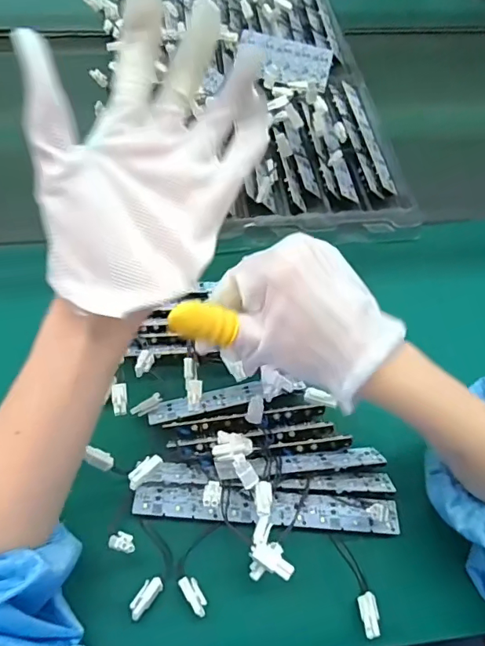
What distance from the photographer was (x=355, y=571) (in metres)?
0.345

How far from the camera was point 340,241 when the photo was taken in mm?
490

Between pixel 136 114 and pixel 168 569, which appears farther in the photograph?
pixel 168 569

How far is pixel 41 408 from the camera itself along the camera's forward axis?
261 mm

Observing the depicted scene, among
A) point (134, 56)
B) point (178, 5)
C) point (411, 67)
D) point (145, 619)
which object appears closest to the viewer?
point (134, 56)

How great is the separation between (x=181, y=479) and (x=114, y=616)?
0.096 metres

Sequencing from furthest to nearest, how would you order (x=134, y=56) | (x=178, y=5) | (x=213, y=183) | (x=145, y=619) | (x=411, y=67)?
(x=411, y=67), (x=178, y=5), (x=145, y=619), (x=213, y=183), (x=134, y=56)

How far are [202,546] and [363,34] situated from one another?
2.714 ft

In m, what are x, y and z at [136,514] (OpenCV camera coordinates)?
(-0.076, 0.139, 0.351)

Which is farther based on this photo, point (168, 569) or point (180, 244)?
point (168, 569)

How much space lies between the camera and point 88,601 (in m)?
0.321

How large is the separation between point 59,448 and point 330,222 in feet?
1.101

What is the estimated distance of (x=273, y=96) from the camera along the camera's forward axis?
1.912ft

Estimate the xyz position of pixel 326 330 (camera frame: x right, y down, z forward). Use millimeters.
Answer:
(43, 4, 252)

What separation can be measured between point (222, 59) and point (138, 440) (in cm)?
51.5

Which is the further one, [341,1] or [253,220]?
[341,1]

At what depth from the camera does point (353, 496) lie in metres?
0.364

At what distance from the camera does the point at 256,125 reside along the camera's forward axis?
0.997ft

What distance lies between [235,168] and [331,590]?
293mm

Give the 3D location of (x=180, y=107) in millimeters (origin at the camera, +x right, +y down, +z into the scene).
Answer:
(-36, -124, 277)

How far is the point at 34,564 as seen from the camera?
249 mm

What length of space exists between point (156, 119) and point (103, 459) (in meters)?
0.232

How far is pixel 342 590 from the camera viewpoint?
1.110 feet
